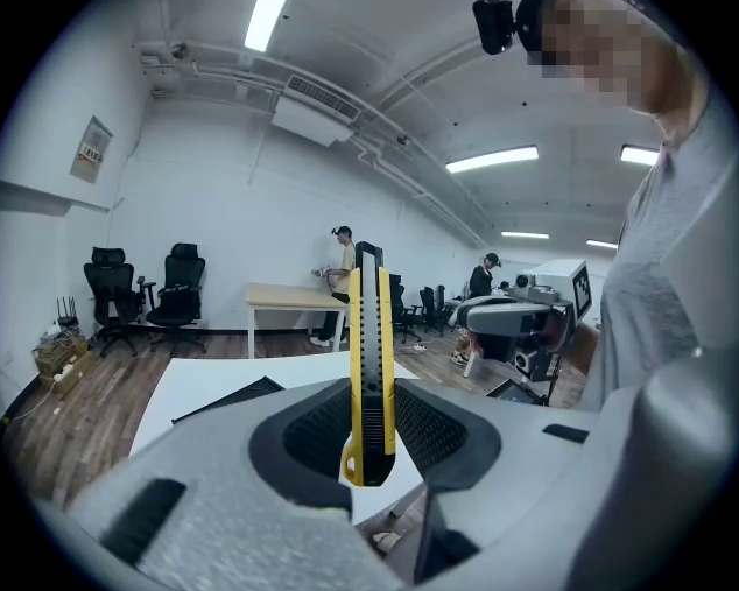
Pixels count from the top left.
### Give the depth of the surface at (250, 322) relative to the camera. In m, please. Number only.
1.341

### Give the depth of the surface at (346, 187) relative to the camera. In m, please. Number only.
2.540

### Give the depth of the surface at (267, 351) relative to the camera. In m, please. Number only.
1.947

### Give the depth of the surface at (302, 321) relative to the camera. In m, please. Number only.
2.651

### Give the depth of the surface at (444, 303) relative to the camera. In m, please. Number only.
4.876

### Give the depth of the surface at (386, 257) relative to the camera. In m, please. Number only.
3.350

